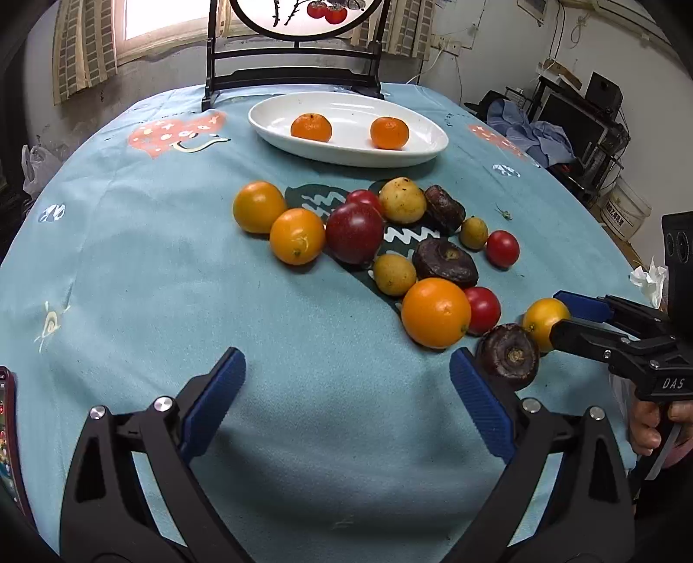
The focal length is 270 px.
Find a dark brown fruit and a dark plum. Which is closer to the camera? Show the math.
Dark brown fruit: pixel (509, 355), depth ≈ 12.8 cm
Dark plum: pixel (354, 233), depth ≈ 15.9 cm
Comparison: 12.8 < 15.9
Answer: dark brown fruit
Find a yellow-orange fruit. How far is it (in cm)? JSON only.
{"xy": [544, 321], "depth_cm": 13.7}
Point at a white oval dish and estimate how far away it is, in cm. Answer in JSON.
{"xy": [416, 152], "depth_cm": 23.0}
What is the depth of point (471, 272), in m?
0.162
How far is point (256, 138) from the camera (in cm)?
28.5
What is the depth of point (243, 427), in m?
0.102
